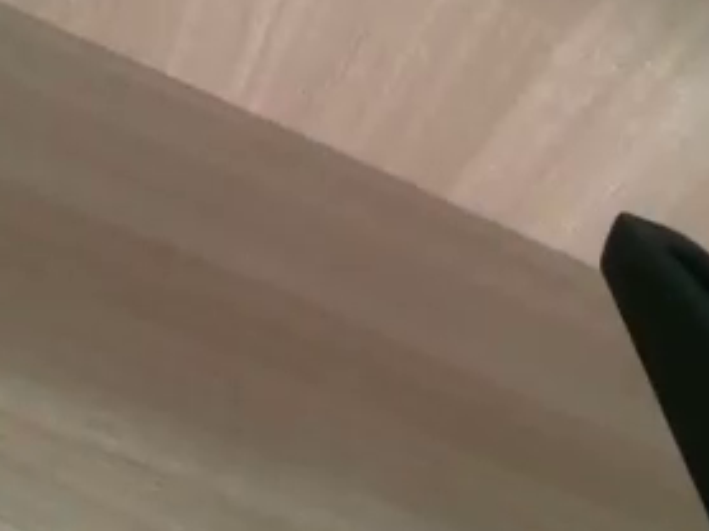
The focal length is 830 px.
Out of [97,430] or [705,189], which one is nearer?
[97,430]

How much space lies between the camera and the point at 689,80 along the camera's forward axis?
42.6 centimetres

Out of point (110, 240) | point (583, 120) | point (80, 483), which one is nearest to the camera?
point (80, 483)

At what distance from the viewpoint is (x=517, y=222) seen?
0.492 metres

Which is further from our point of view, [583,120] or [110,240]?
[583,120]

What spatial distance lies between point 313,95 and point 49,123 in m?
0.141

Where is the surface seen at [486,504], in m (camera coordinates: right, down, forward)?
(0.053, 0.100, 0.355)

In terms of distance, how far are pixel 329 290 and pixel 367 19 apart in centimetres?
13.5

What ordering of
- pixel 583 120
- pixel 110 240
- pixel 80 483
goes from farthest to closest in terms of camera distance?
pixel 583 120, pixel 110 240, pixel 80 483

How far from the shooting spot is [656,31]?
40.9cm

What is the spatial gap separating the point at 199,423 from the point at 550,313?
0.729 ft

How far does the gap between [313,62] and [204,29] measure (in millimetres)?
59

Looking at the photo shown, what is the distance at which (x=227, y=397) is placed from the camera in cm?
32.4

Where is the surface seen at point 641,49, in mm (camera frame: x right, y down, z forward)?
(131, -101, 416)

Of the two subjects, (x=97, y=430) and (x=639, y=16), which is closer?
(x=97, y=430)

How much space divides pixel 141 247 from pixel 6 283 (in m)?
0.064

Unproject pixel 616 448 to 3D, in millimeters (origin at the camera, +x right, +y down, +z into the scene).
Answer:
(121, 87, 416)

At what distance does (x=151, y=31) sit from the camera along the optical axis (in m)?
0.423

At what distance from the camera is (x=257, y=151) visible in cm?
43.3

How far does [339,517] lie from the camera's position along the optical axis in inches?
12.42

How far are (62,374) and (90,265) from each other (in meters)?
0.055

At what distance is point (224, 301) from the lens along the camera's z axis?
0.355 meters

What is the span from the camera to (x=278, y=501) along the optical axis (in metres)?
0.306
